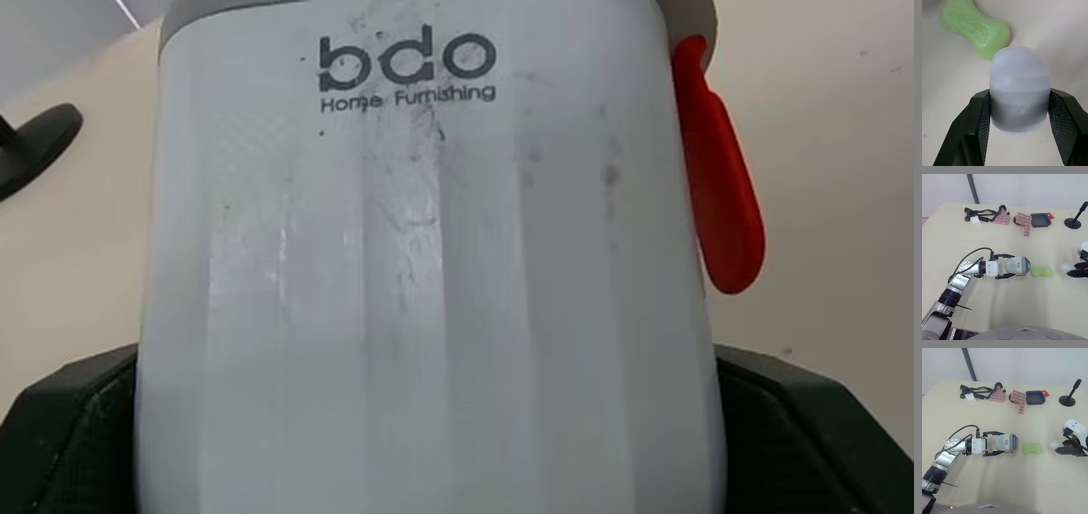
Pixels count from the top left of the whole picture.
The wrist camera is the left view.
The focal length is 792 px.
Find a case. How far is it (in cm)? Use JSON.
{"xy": [425, 302], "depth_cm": 7.4}
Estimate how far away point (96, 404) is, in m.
0.08
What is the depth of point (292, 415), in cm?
7.4
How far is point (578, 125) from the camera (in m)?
0.08
